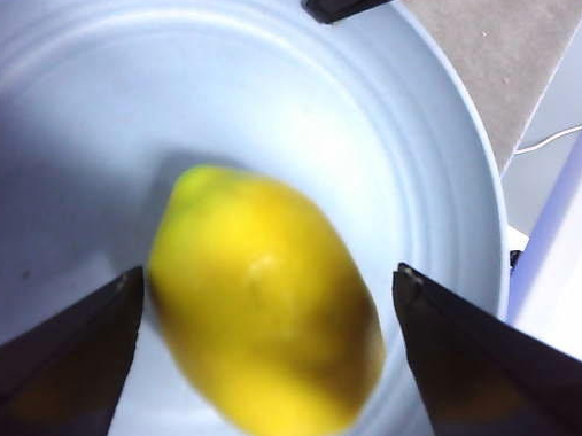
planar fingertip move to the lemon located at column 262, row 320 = 0.2 centimeters to the left and 0.4 centimeters down.
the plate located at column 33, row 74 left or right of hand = Left.
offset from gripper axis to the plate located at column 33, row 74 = 8.8 centimeters to the left and 4.0 centimeters up.
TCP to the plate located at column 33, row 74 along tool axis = 8.1 centimeters.
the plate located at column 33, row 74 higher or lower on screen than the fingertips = Higher.
